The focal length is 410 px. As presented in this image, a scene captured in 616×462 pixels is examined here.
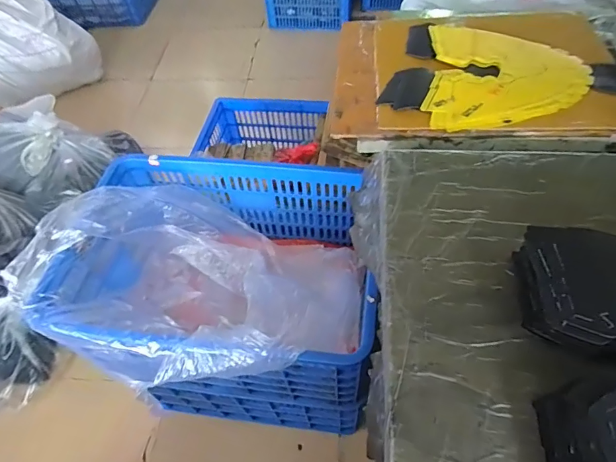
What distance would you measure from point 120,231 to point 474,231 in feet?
2.257

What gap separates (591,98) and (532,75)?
0.308 ft

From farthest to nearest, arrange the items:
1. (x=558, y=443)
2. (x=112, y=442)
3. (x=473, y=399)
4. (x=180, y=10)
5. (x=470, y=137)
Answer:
(x=180, y=10), (x=112, y=442), (x=470, y=137), (x=473, y=399), (x=558, y=443)

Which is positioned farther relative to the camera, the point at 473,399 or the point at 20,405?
the point at 20,405

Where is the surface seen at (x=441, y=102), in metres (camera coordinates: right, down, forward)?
(0.211, -0.202, 0.647)

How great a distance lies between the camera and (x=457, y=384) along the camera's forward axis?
40.7 cm

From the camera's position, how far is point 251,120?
52.53 inches

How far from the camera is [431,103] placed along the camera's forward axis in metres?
0.648

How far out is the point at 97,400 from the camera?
126.8cm

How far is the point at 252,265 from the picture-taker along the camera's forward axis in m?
0.862

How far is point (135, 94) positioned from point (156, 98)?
0.102 meters

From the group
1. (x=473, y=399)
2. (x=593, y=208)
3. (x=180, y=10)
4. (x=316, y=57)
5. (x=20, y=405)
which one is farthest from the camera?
(x=180, y=10)

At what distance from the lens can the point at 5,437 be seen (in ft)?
3.764

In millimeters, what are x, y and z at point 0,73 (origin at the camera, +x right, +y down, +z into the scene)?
(-1312, -669, 1806)

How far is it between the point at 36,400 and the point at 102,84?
4.952 ft

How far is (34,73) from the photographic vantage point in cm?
183.6

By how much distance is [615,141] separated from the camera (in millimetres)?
598

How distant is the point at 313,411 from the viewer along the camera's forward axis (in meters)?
0.950

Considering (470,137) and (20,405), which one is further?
(20,405)

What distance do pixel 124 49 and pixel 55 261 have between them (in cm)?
185.9

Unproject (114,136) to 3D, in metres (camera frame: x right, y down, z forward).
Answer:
(-0.730, -0.358, 1.582)

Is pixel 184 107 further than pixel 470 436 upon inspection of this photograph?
Yes

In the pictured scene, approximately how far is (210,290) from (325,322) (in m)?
0.411
